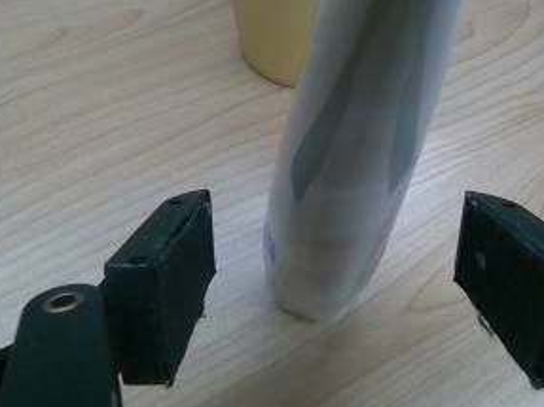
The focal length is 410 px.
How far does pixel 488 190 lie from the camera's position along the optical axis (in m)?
0.19

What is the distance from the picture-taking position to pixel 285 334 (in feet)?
0.50

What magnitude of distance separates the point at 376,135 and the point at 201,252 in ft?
0.15

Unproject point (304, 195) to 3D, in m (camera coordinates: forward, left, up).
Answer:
(0.106, -0.009, 0.002)

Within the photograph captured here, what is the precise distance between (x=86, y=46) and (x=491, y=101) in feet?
0.74

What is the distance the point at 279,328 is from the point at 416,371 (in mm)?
52

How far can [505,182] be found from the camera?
18.8 cm

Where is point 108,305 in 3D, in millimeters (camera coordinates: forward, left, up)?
(71, 27, -17)

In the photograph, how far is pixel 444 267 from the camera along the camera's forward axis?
0.17 m

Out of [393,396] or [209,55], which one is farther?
[209,55]

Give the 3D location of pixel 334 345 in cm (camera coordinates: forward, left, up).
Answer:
(15.0, -2.3, -5.2)

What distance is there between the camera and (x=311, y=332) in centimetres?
15.3

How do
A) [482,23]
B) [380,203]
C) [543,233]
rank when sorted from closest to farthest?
[543,233] → [380,203] → [482,23]

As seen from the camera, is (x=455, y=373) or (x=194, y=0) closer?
(x=455, y=373)

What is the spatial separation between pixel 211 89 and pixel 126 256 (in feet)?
0.52

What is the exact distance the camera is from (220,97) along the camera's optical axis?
213 millimetres

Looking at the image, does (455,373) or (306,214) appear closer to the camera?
(306,214)

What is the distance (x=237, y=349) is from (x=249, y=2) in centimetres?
14.3

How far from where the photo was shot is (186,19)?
24.4cm

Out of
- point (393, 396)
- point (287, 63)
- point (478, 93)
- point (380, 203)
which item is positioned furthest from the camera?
point (478, 93)

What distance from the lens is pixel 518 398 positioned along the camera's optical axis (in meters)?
0.14

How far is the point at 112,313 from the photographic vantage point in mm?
72
